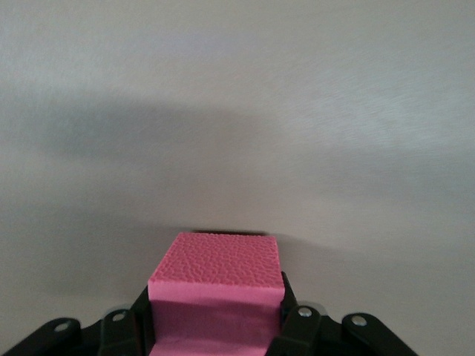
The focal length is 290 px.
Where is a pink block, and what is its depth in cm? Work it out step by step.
Position in the image: (217, 285)
Opposite edges: (148, 294), (283, 294)
Size in the image = 283 - 148 = 135 px
Physical size ≈ 5.9 cm
Distance from the camera = focal length · physical size / size in the image = 290 · 5.9 / 135 = 12.7 cm
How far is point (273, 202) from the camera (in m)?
0.185
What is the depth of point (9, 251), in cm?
20.0
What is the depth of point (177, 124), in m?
0.178
